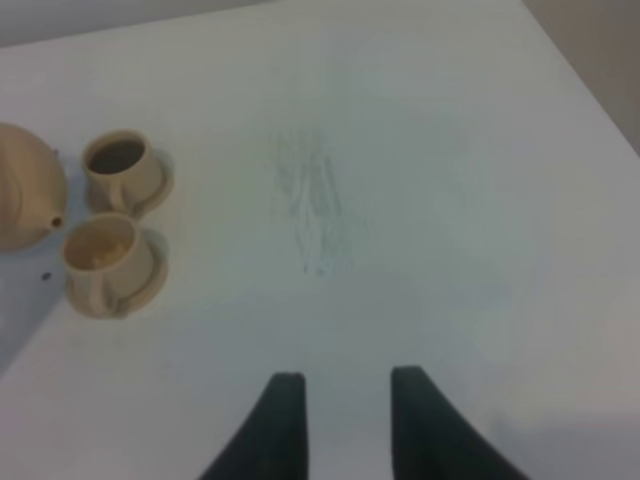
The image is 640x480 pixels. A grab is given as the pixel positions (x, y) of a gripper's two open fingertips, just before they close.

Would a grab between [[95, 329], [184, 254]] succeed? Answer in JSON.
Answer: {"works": false, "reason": "slips"}

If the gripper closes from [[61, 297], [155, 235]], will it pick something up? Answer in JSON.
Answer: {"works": true}

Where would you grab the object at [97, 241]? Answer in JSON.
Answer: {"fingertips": [[51, 264], [165, 277]]}

